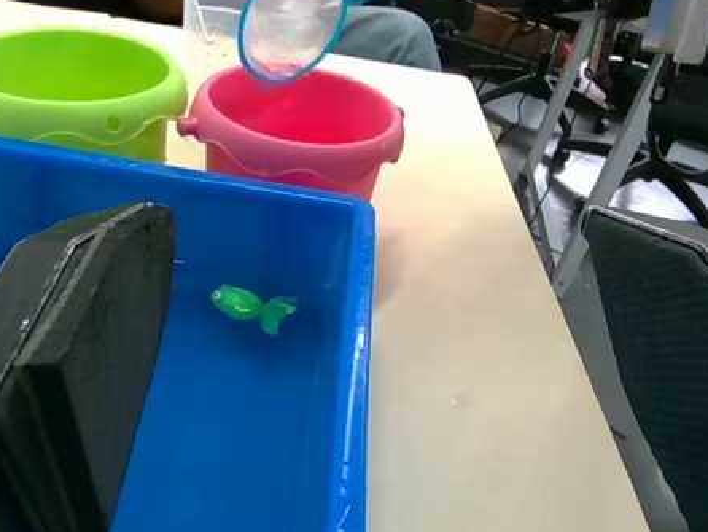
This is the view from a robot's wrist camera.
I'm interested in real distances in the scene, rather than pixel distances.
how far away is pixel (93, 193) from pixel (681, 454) 0.270m
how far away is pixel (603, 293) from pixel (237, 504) 0.167m
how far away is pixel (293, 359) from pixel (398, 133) 0.127m
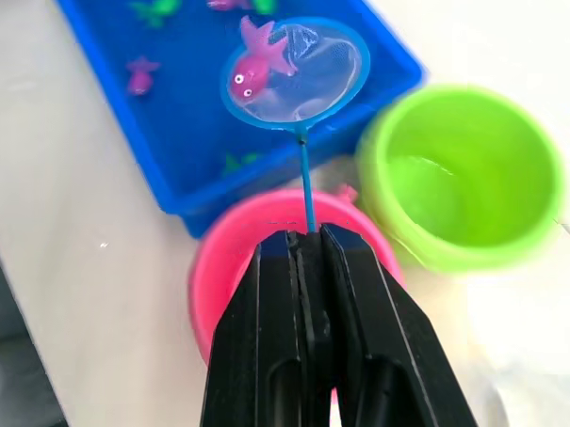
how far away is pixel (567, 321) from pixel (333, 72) 0.239m
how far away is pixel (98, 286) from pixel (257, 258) 0.228m
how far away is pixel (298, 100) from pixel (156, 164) 0.097m
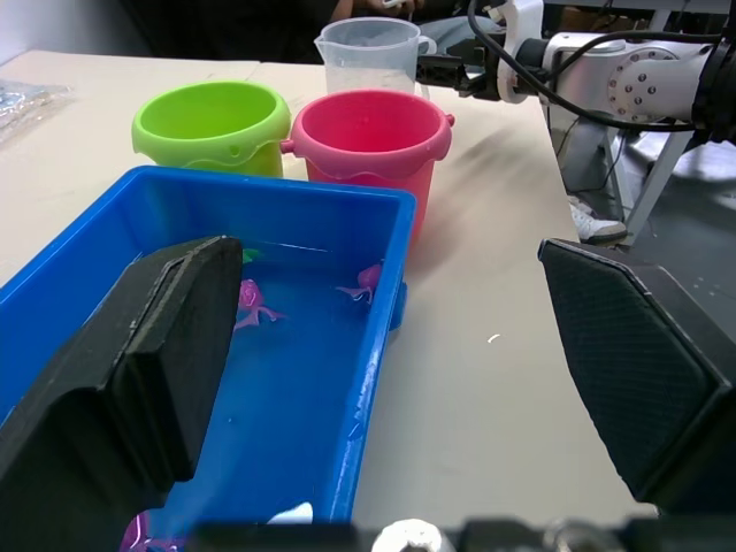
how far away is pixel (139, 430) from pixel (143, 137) 0.306m
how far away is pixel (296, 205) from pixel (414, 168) 0.080m
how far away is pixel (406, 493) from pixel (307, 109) 0.264m
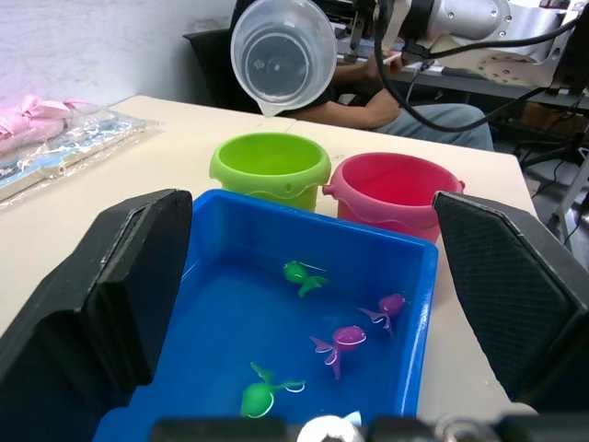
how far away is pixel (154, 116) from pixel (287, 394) 0.604m
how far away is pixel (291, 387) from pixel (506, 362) 0.185m
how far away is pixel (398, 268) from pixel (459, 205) 0.195m
